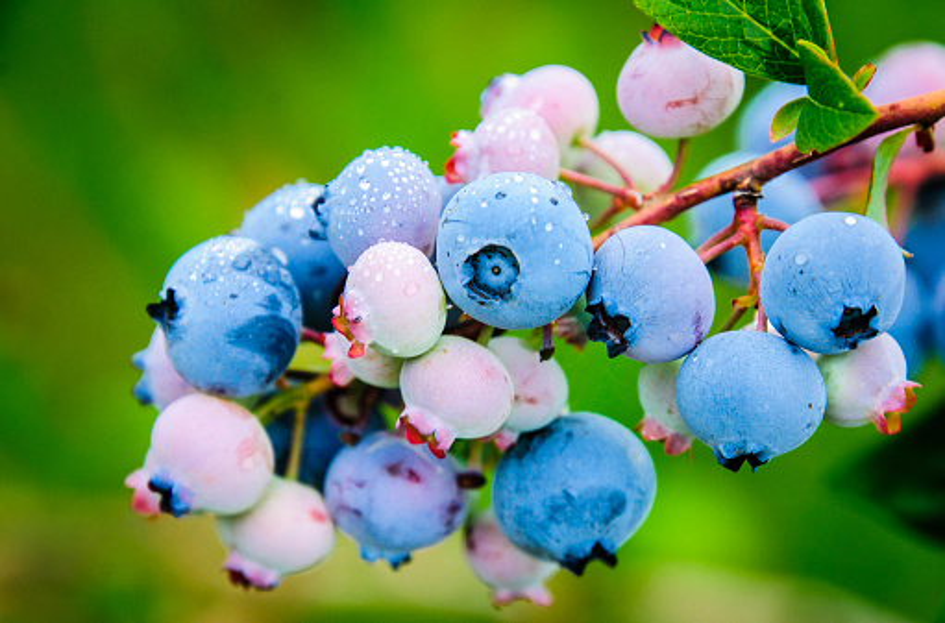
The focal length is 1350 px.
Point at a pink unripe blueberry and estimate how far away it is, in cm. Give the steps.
Position in the image: (675, 87)
Edge pixels: (620, 76), (740, 100)
Size in pixels = sqrt((740 - 620)^2 + (100 - 76)^2) = 122 px
Actual size ≈ 1.2 cm
Distance = focal length * actual size / size in pixels = 1350 * 1.2 / 122 = 13.3 cm
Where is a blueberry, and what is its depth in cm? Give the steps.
Position in the image: (574, 490)
Edge pixels: (500, 524), (648, 457)
Size in pixels = sqrt((648 - 500)^2 + (524 - 457)^2) = 162 px
Actual size ≈ 1.5 cm
Distance = focal length * actual size / size in pixels = 1350 * 1.5 / 162 = 12.5 cm
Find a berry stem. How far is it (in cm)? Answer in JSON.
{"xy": [296, 444], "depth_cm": 13.7}
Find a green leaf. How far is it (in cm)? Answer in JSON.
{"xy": [829, 104], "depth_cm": 11.2}
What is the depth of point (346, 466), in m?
0.132
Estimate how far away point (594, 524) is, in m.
0.124
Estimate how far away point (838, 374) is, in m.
0.117
